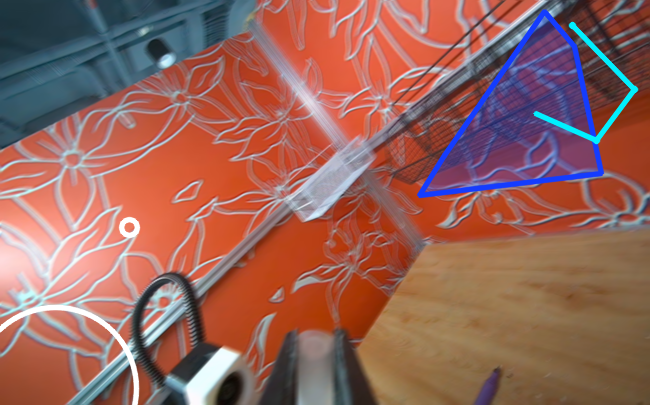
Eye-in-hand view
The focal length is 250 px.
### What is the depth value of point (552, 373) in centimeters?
37.2 cm

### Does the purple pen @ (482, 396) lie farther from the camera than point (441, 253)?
No

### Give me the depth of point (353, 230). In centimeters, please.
84.5 cm

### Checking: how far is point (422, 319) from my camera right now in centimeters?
62.5 cm

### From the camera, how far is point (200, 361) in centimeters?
15.6 cm

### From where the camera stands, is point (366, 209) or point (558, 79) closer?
Point (558, 79)

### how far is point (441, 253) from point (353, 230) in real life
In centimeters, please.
28.2 cm

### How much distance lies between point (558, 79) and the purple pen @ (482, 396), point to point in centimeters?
50.1 cm

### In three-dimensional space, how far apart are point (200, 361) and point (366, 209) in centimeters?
76.5 cm

